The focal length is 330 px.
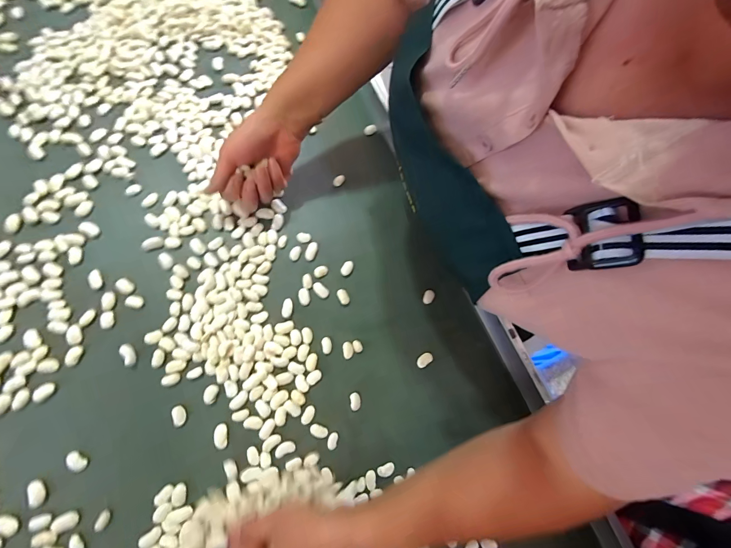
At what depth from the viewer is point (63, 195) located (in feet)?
1.342

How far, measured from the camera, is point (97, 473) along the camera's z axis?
1.144ft

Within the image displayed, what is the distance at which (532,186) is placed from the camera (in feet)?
0.734

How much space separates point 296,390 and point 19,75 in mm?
559

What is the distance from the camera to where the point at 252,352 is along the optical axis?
400mm

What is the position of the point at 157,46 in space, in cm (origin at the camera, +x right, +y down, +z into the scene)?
(-31.1, -34.2, 49.4)

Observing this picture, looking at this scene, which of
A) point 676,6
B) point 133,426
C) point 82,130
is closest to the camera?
point 676,6

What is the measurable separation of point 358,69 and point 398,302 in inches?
11.59

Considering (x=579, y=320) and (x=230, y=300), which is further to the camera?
(x=230, y=300)

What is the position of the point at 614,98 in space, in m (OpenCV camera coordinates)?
(0.138, -0.098, 0.183)

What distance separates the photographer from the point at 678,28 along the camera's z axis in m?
0.156

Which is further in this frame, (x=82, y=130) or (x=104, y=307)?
(x=82, y=130)

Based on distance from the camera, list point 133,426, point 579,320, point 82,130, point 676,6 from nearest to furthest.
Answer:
point 676,6
point 579,320
point 133,426
point 82,130

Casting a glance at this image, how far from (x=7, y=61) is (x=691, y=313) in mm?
774

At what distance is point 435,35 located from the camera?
241 millimetres

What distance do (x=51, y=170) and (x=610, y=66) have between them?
0.582 m

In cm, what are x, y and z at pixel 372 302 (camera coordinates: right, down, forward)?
(1.0, 4.0, 45.3)

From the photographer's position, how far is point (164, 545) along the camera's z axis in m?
0.340

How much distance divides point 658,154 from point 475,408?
0.351m

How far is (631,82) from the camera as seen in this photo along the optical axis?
0.176m

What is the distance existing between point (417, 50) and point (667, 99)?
6.76 inches

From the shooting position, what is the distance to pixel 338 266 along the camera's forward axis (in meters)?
0.455
